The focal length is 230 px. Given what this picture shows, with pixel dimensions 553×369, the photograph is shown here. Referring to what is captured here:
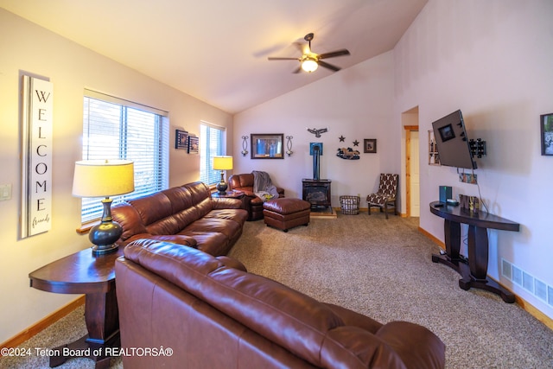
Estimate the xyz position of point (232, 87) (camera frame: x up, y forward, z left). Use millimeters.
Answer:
(1933, 4609, 872)

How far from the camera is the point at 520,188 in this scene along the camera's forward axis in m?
2.28

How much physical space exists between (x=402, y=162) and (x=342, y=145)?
1536 millimetres

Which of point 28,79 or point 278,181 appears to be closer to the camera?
point 28,79

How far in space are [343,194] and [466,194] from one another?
332 cm

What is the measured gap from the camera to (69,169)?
2164 mm

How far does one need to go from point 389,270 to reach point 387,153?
3.97m

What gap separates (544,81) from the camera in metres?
2.01

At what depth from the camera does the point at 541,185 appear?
207 centimetres

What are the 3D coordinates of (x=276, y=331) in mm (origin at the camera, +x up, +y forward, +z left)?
(-461, 725, -1)

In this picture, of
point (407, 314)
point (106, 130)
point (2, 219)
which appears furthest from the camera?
point (106, 130)

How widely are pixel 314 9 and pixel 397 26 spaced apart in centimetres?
247

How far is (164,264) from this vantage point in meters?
1.12

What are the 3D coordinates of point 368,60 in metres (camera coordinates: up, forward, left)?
(3.19, 5.95, -2.37)

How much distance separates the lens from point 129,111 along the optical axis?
10.0 ft

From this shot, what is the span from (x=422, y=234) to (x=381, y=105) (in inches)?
137

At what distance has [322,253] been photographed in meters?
3.42

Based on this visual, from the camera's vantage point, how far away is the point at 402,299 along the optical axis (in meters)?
2.30

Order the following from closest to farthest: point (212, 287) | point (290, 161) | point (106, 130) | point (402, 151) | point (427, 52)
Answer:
point (212, 287) < point (106, 130) < point (427, 52) < point (402, 151) < point (290, 161)

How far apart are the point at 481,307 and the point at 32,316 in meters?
3.95

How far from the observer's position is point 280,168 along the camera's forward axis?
21.5ft

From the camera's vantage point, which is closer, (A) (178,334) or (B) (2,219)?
(A) (178,334)
